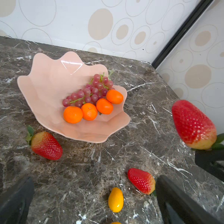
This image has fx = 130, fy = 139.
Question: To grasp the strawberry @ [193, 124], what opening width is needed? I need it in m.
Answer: About 0.038 m across.

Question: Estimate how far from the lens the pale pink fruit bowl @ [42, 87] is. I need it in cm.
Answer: About 29.3 cm.

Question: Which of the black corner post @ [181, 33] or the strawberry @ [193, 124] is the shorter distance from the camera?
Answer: It's the strawberry.

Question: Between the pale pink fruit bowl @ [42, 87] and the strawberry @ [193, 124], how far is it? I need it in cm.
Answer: Around 28.6 cm, point to point.

